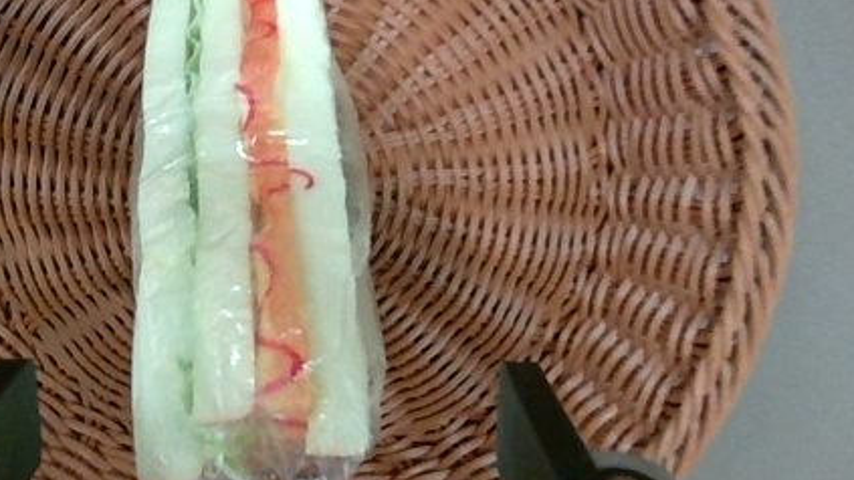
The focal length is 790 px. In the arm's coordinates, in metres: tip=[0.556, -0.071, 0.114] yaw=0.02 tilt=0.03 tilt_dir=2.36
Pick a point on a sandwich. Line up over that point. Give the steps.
Sandwich: pixel (249, 234)
Where the gripper would land: (274, 373)
Offset right in the picture ≈ -0.005 m
Offset up in the picture ≈ 0.027 m
Picture right, in the arm's axes = (cos(yaw), sin(yaw)) = (cos(0.02), sin(0.02)) = (1.000, 0.020)
Picture up, in the arm's axes = (-sin(yaw), cos(yaw)) = (-0.020, 1.000)
Move = offset right · picture right + offset up · picture up = -0.005 · (1.000, 0.020) + 0.027 · (-0.020, 1.000) = (-0.006, 0.027) m
Target = tip + move = (0.556, -0.071) + (-0.006, 0.027) = (0.550, -0.044) m
Length of the move = √((-0.006)² + 0.027²) = 0.028 m
Lined up to begin with (within 0.02 m)? 0.028 ≥ 0.02, so no
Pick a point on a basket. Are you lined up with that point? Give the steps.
Basket: pixel (588, 33)
Where the gripper would land: (274, 373)
Offset right in the picture ≈ 0.094 m
Offset up in the picture ≈ 0.066 m
Picture right, in the arm's axes = (cos(yaw), sin(yaw)) = (cos(0.02), sin(0.02)) = (1.000, 0.020)
Picture up, in the arm's axes = (-sin(yaw), cos(yaw)) = (-0.020, 1.000)
Move = offset right · picture right + offset up · picture up = 0.094 · (1.000, 0.020) + 0.066 · (-0.020, 1.000) = (0.093, 0.068) m
Target = tip + move = (0.556, -0.071) + (0.093, 0.068) = (0.649, -0.003) m
Length of the move = √(0.093² + 0.068²) = 0.115 m
Lined up (within 0.02 m)? 0.115 ≥ 0.02, so no
